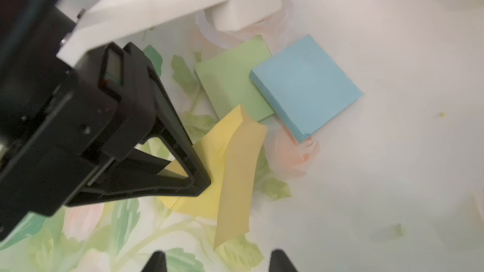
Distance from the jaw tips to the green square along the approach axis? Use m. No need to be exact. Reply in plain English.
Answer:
In the pointing direction, the distance still to close between the jaws and the green square is 0.19m.
